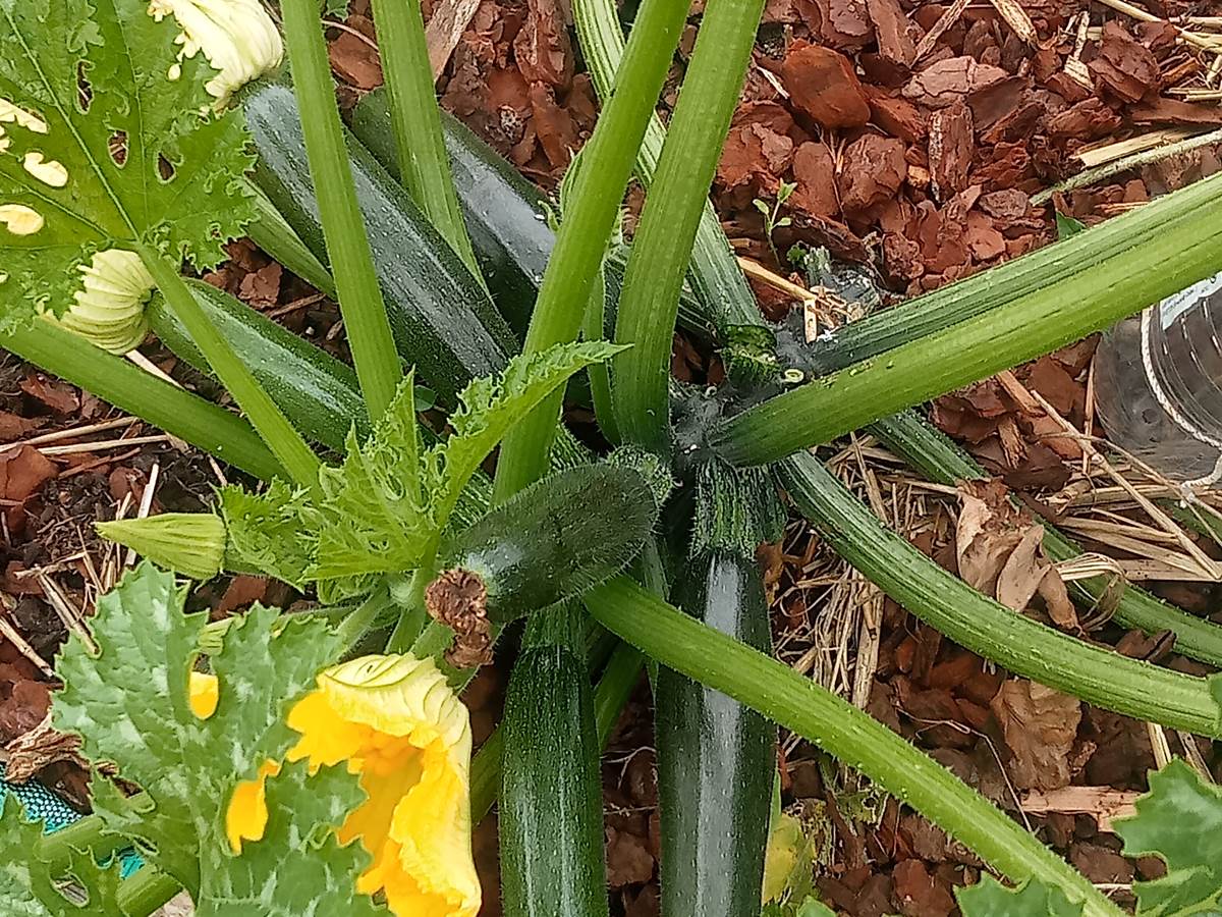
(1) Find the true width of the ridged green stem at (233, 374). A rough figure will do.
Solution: I'd put it at 1 centimeter.
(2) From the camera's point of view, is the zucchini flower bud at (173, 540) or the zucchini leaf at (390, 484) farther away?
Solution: Farther: the zucchini flower bud
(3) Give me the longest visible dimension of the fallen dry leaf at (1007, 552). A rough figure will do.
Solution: Somewhere around 9 centimeters.
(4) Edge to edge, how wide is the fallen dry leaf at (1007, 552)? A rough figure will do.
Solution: Probably around 5 centimeters.
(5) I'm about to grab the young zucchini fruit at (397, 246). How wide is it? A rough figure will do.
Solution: roughly 5 centimeters
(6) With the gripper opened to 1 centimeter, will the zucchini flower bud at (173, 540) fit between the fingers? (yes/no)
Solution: no
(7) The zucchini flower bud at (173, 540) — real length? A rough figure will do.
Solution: around 5 centimeters
